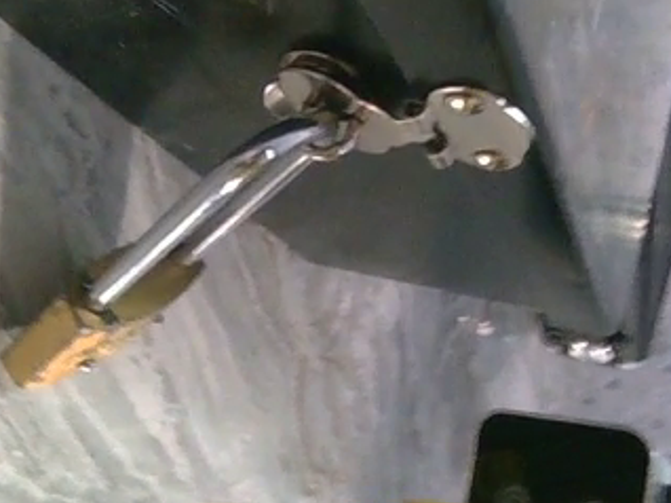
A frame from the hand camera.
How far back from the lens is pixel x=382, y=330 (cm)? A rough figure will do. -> I'd say 30 cm.
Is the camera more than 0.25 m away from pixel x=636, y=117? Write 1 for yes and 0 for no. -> 0
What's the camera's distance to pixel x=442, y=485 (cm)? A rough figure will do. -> Roughly 40 cm from the viewpoint.
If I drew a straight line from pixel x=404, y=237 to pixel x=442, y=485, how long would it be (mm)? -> Just about 253 mm.
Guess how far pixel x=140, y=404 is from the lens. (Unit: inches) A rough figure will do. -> Around 7 in.
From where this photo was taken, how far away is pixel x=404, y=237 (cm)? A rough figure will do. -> Depth: 18 cm.
